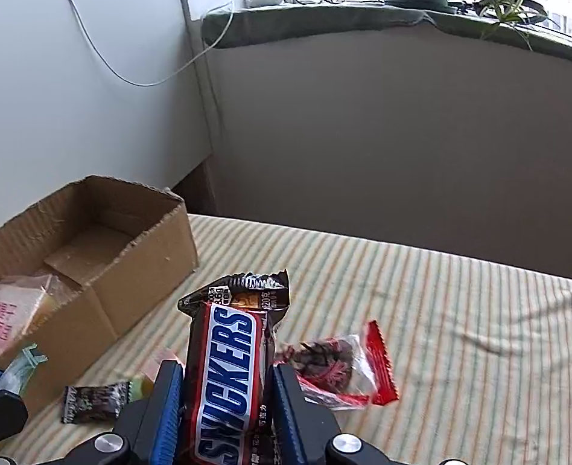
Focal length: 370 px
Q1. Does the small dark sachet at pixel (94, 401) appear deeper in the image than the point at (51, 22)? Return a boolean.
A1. False

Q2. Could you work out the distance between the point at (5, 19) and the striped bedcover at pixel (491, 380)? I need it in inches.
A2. Close to 24.3 in.

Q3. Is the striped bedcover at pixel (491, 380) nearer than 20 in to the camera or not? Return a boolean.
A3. True

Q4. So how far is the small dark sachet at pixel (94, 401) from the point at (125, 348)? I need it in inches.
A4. roughly 2.1 in

